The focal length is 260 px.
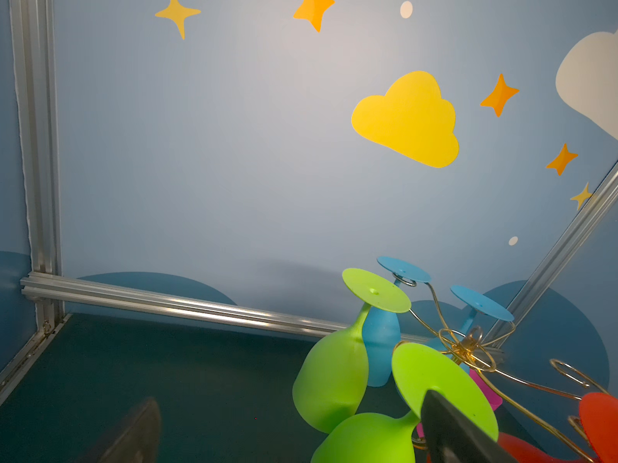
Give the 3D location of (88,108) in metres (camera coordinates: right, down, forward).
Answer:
(-0.340, -0.176, 0.393)

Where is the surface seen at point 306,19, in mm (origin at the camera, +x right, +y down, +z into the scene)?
(-8, -300, 433)

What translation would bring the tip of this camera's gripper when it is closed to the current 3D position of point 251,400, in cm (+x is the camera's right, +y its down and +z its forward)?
(-10.2, 24.3, 37.5)

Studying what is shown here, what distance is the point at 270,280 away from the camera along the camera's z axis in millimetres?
587

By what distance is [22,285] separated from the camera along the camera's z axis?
40.4 centimetres

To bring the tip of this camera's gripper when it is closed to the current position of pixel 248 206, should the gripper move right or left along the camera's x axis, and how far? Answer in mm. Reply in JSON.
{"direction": "left", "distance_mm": 113}

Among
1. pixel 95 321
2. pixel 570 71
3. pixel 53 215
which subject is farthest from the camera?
pixel 570 71

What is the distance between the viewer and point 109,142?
0.41m

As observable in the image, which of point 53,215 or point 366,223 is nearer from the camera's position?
point 53,215

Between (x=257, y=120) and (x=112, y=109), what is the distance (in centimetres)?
22.5

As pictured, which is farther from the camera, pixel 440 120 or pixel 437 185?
pixel 437 185

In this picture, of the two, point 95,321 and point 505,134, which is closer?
point 95,321

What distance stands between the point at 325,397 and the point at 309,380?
25 millimetres

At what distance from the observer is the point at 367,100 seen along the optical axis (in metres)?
0.50

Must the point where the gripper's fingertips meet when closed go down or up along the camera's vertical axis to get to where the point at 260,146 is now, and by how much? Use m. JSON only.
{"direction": "up", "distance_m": 0.199}

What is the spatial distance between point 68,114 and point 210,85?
21.8 centimetres

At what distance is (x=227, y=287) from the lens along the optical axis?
56.4 centimetres

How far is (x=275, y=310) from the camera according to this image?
0.62m

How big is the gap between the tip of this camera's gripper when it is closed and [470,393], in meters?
0.16

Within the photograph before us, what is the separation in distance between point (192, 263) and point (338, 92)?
16.22 inches

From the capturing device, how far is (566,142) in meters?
0.65

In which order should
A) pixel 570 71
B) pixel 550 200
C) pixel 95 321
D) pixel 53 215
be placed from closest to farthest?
pixel 53 215, pixel 95 321, pixel 570 71, pixel 550 200

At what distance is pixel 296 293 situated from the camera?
0.62m

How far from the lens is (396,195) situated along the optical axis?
0.59 meters

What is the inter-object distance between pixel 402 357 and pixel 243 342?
47.1 cm

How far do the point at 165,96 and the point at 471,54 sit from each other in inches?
21.00

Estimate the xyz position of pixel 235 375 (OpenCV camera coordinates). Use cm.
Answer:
(-15.0, 27.4, 49.5)
